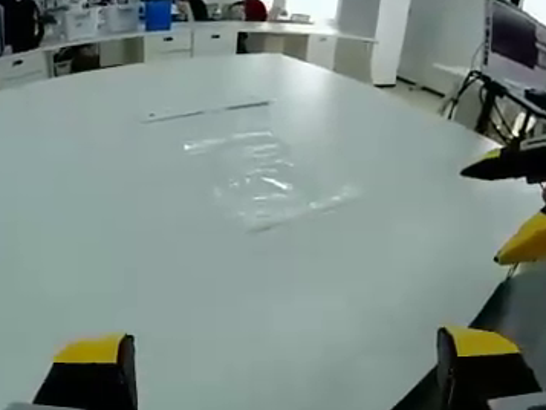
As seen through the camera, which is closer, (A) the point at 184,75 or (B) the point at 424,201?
(B) the point at 424,201

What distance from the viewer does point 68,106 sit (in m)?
0.623

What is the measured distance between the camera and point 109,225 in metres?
0.321

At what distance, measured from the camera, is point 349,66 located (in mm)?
4130

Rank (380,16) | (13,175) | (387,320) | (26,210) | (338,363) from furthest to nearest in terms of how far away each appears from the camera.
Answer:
(380,16) → (13,175) → (26,210) → (387,320) → (338,363)

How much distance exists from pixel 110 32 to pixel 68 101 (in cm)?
194.1

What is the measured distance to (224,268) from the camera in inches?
11.48

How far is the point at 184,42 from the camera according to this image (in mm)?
2310

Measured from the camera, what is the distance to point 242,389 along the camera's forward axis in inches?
7.77

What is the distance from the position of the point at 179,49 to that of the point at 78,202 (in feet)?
7.846

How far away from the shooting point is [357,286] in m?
0.284

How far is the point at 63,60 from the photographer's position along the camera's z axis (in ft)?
11.738

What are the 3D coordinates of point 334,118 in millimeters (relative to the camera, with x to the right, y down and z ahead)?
(128, -181, 657)

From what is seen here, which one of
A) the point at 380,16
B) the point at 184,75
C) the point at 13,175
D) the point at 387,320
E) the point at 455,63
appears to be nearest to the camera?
the point at 387,320

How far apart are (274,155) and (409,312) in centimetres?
30.8

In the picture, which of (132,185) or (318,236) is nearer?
(318,236)

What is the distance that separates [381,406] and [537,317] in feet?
0.516

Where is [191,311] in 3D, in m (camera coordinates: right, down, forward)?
(-0.066, 0.087, 0.249)

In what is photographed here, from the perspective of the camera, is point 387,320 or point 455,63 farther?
point 455,63

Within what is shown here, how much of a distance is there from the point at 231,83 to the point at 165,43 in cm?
185.2

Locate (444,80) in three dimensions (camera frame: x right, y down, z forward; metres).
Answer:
(2.661, -1.912, 4.280)

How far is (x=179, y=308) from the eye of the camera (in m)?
0.249

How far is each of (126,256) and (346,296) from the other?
0.209 m
